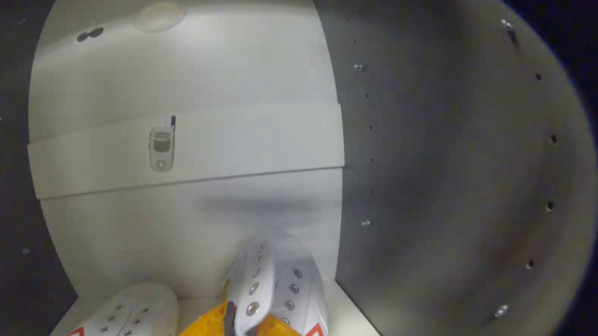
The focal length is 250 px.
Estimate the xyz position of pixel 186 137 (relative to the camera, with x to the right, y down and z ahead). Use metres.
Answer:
(-0.100, -0.035, 0.209)

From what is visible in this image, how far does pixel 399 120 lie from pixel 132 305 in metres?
0.286

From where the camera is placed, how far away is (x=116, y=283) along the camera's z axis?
195mm

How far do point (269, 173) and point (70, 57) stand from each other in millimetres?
273

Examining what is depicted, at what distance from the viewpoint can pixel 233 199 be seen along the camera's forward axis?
0.740 feet

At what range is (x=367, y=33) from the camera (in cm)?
17.3

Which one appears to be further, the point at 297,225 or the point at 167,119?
the point at 297,225

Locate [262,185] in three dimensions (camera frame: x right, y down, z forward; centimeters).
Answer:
(-3.5, 1.8, 23.3)

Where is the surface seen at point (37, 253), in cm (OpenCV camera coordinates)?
(-26.9, 9.1, 13.5)

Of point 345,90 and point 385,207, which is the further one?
point 345,90

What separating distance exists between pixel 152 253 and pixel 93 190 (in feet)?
0.320

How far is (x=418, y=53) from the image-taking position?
130mm

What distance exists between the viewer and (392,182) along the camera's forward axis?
0.179 m

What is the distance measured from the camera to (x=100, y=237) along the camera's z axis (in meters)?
0.187

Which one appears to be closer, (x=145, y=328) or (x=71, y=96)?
(x=145, y=328)

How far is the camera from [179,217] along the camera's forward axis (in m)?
0.212

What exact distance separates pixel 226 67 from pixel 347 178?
0.554 feet

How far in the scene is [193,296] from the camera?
8.80 inches

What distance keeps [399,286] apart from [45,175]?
0.358 metres

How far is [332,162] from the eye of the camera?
248mm

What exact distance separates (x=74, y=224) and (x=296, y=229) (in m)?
0.241
